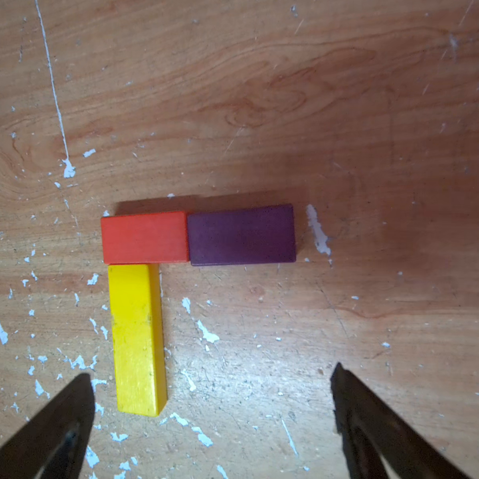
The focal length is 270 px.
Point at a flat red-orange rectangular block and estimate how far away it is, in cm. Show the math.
Position in the image: (144, 236)
Opposite edges: (144, 214), (146, 263)
Apparent size = sqrt((146 - 144)**2 + (263 - 214)**2) = 49 px
True size ~ 2.8 cm
Distance = focal length * true size / apparent size = 270 * 2.8 / 49 = 15.4 cm
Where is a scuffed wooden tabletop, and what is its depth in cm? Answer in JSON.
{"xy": [419, 124], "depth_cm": 13.5}
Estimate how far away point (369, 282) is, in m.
0.144
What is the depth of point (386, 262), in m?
0.142
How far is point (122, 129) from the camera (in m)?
0.183
